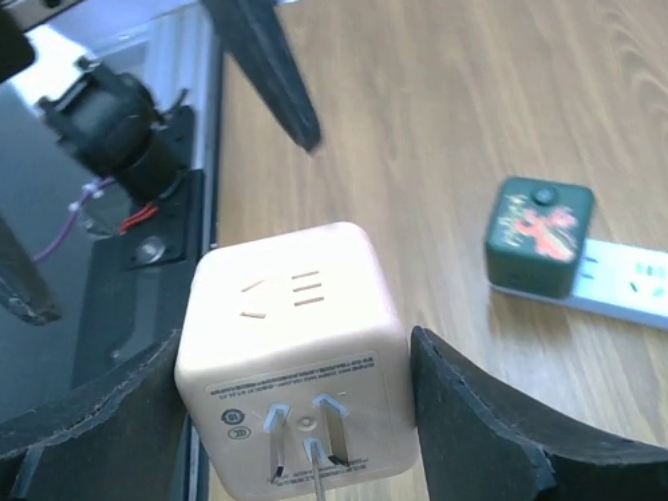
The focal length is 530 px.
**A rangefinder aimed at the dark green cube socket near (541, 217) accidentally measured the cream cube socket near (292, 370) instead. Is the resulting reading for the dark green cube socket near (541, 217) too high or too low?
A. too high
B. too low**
B.

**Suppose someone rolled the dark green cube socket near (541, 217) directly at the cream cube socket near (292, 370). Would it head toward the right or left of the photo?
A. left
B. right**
A.

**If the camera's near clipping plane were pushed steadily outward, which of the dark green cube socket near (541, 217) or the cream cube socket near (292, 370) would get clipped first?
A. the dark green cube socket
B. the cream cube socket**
B.

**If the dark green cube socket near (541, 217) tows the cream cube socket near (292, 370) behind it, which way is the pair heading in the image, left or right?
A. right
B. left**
A.

